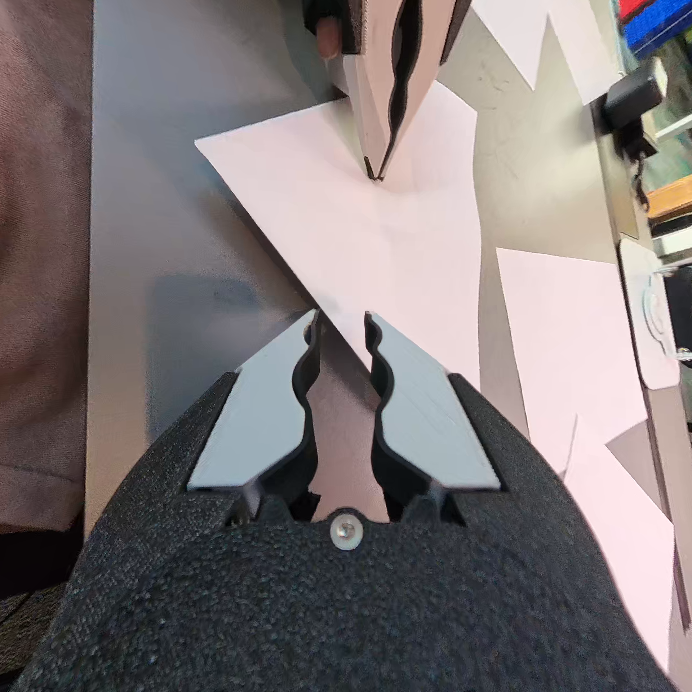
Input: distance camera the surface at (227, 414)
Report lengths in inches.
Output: about 3.2 inches
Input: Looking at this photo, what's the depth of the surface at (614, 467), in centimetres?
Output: about 32.6 centimetres
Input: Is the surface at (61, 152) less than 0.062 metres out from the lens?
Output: no
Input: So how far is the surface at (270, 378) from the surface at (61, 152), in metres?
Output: about 0.155 metres
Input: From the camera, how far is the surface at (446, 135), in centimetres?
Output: about 25.1 centimetres
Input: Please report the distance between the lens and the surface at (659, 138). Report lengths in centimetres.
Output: about 280.3 centimetres
